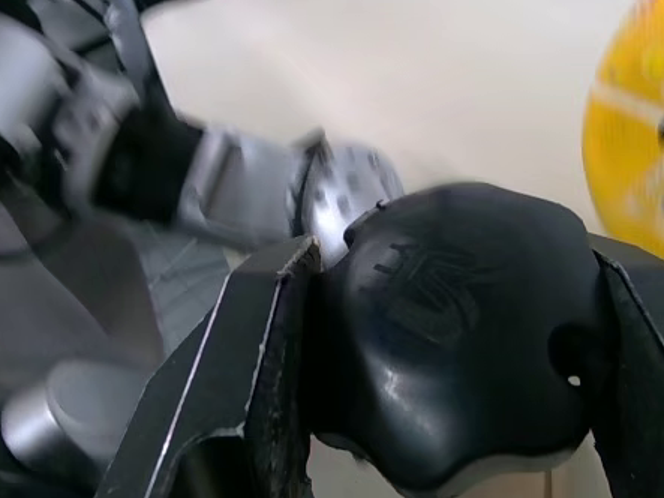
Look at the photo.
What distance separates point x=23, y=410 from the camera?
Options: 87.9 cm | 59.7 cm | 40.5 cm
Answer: 40.5 cm
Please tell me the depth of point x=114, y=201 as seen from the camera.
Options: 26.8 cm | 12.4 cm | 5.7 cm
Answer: 26.8 cm
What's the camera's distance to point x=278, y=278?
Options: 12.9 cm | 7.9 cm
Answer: 7.9 cm
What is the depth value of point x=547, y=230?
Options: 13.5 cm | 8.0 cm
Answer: 8.0 cm
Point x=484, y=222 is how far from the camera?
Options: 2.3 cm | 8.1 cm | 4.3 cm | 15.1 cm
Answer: 8.1 cm
